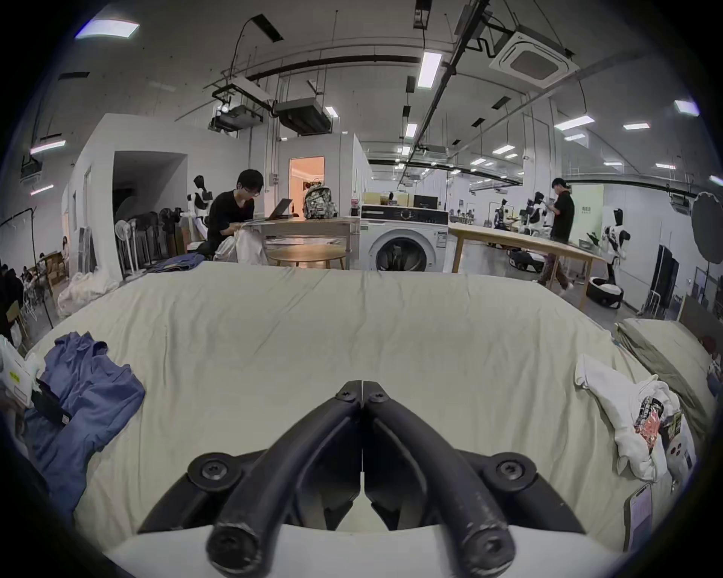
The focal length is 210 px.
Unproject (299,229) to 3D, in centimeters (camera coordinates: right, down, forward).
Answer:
(-46.3, -44.3, 151.5)

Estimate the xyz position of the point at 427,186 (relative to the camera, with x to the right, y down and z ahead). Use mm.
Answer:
(2452, -3789, 7116)

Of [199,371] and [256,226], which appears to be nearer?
[199,371]

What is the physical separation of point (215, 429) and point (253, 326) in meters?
0.275

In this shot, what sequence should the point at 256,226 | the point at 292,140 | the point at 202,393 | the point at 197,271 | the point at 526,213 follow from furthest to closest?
1. the point at 292,140
2. the point at 526,213
3. the point at 256,226
4. the point at 197,271
5. the point at 202,393

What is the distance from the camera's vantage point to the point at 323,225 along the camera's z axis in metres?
1.489

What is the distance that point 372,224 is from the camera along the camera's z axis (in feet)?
4.383

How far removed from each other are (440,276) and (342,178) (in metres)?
5.848

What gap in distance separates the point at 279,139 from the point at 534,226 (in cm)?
704.1

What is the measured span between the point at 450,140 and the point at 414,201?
10.486 ft

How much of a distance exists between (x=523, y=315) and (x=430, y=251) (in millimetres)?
913

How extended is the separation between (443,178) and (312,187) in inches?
276.20

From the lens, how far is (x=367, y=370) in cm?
34.9

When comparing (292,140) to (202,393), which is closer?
(202,393)

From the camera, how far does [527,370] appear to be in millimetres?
315

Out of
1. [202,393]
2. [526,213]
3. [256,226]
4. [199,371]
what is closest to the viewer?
[202,393]

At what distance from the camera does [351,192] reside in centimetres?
583.4

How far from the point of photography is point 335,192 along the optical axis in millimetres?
5820

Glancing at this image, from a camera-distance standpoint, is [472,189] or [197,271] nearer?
[197,271]

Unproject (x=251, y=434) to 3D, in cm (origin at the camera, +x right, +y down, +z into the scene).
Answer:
(-14.5, 19.4, 21.7)

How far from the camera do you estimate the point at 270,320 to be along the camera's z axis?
19.15 inches

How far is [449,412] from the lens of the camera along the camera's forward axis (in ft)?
0.867

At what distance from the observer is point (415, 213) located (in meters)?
1.281
